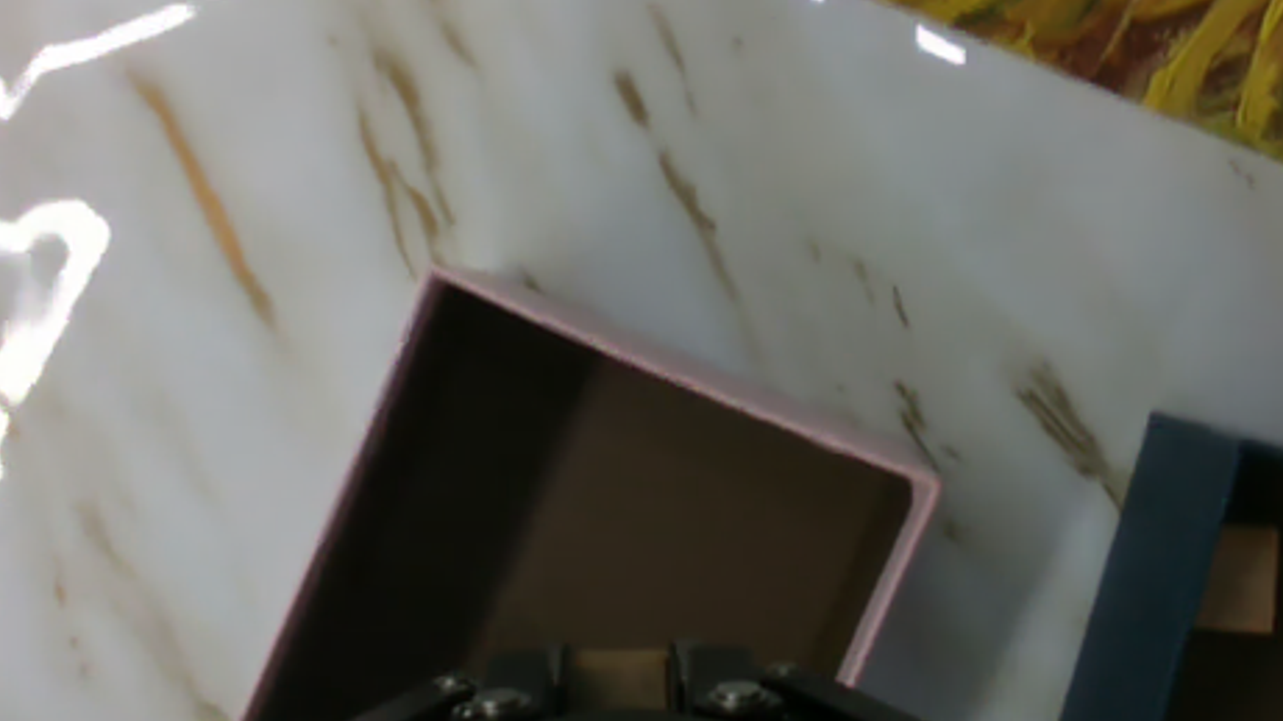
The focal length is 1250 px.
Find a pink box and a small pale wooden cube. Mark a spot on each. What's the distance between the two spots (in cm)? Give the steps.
Pink box: at (605, 499), depth ~ 39.8 cm
Small pale wooden cube: at (1248, 555), depth ~ 35.2 cm
Offset in the image plane ~ 18.1 cm
Depth offset = 39.8 - 35.2 = 4.6 cm
Straight-line distance = sqrt(offset in the image plane**2 + depth offset**2) = sqrt(18.1**2 + 4.6**2) = 18.7 cm
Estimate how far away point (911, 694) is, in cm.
39.3
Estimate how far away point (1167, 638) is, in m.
0.32
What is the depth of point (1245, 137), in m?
0.38
